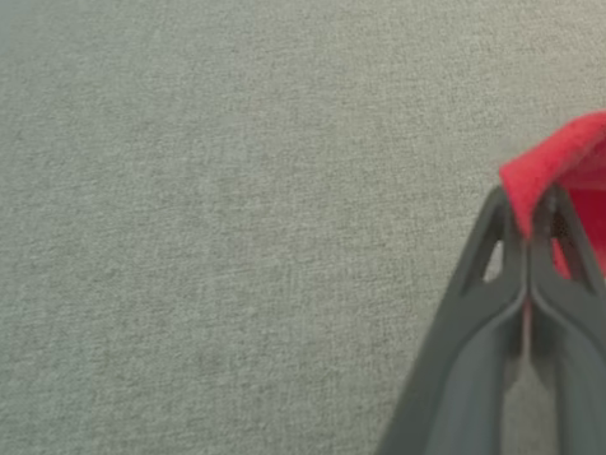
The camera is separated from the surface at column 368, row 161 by 242 mm.
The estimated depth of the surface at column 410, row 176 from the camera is 231 mm.
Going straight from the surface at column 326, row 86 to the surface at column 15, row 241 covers 128 mm.
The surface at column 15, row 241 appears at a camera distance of 259 mm.
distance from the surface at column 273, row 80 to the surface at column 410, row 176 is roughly 91 mm
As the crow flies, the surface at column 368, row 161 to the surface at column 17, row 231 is 128 mm.
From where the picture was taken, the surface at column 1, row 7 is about 428 mm away.
